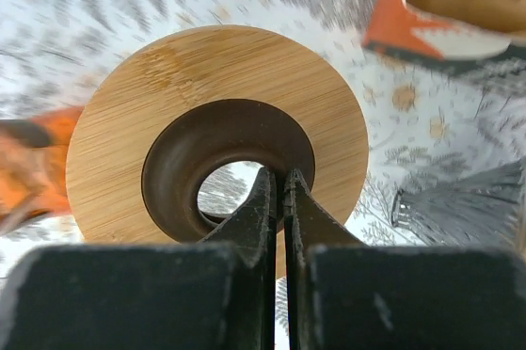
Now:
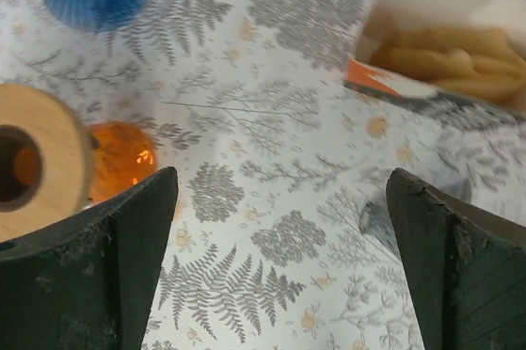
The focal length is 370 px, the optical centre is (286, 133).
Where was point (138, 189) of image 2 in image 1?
on the gripper
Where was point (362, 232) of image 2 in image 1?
[393, 226]
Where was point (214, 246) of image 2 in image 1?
hidden
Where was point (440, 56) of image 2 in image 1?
[508, 1]
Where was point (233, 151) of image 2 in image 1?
hidden
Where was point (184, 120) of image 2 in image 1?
hidden
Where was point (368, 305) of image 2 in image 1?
hidden
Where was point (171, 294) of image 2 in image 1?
hidden
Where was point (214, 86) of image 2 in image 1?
hidden
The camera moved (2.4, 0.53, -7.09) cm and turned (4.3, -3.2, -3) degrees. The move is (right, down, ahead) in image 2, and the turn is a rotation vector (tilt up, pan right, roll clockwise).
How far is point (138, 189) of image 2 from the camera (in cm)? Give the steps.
Same point in image 1: it moves with the camera, so can't triangulate
Depth ≈ 11.7 cm
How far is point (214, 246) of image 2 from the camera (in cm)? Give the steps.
Same point in image 1: hidden, so can't triangulate
Depth ≈ 38.5 cm
